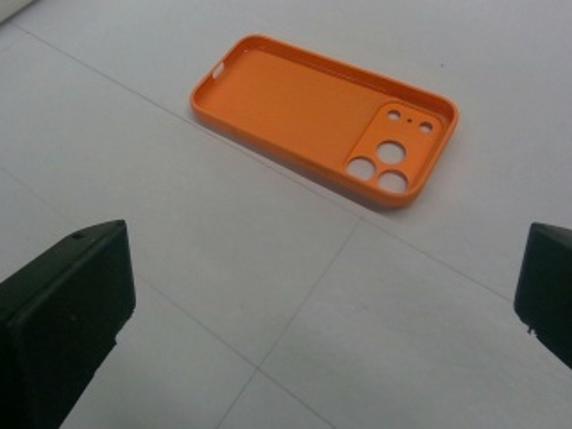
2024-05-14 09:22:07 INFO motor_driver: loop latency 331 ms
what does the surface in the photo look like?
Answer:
pale with thin grid lines
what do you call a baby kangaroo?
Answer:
a joey
Quick one: depth of point (43, 134), in centimeters? Reply in plain English.
Answer:
The range from the camera to point (43, 134) is 25.7 cm.
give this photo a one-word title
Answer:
orange
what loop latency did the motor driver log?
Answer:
the motor driver logged a loop latency of 331 ms.
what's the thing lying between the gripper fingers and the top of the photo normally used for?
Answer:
protecting a phone
Depth check: is the case at (324, 117) in front of point (546, 376) from the camera's point of view?
Answer:
no
